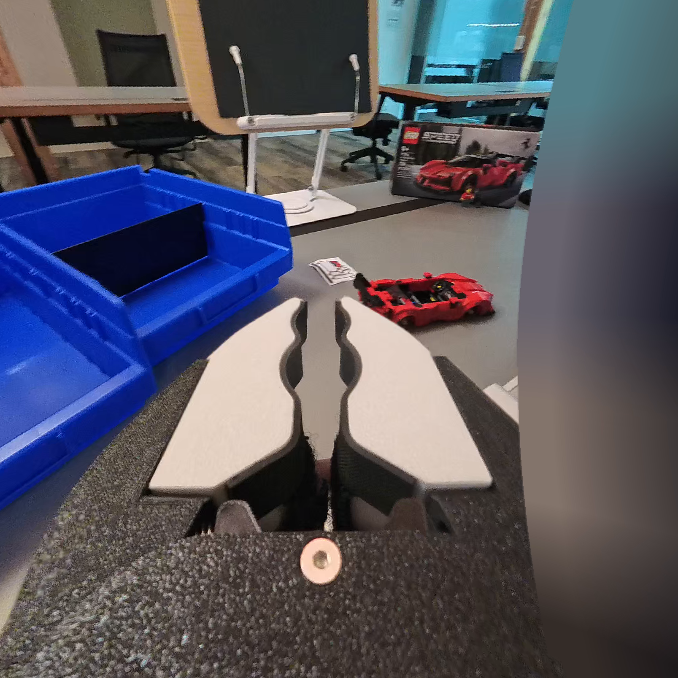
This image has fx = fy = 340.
[request] How far does the camera sit from the spot at pixel [299, 154]? Reply in plain English.
[reply] The camera is separated from the spot at pixel [299, 154] by 391.2 centimeters.
[request] Am I right that the spot at pixel [367, 516] is closer to the camera than the spot at pixel [197, 11], or not? Reply YES or NO.
[reply] YES.
[request] Which of these is closer to the viewer: the spot at pixel [413, 390] or the spot at pixel [250, 88]? Reply in plain English.
[reply] In the comparison between the spot at pixel [413, 390] and the spot at pixel [250, 88], the closer to the camera is the spot at pixel [413, 390].
[request] What's the camera's distance to the spot at pixel [225, 230]? Reply in plain English.
[reply] The camera depth at the spot at pixel [225, 230] is 43.2 centimeters.
[request] please estimate depth for the spot at pixel [287, 8]
Reply in plain English.
[reply] Measured from the camera, the spot at pixel [287, 8] is 47.5 centimeters away.
